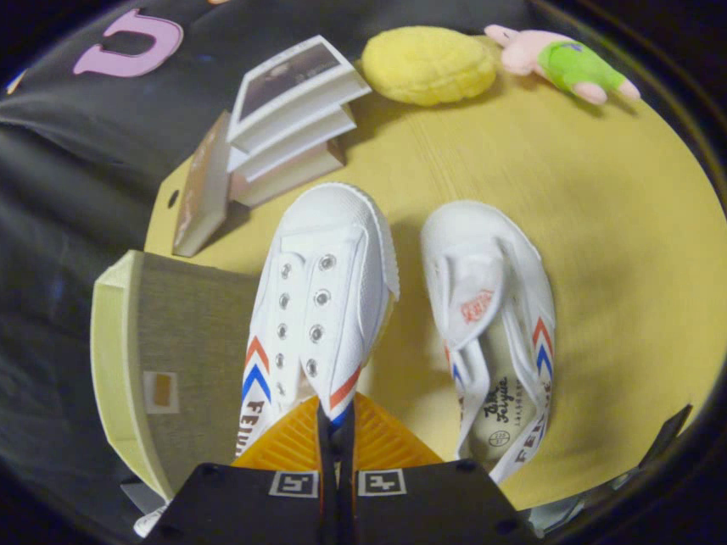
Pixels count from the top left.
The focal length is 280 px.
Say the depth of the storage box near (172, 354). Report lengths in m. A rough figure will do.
0.17 metres.
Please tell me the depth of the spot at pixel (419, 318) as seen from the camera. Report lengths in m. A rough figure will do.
0.23 metres.
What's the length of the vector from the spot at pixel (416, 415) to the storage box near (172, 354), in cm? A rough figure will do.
21 centimetres.
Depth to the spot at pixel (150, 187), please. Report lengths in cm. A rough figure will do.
74 centimetres.
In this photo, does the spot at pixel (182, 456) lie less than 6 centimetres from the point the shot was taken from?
No.
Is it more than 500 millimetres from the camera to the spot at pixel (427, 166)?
No.
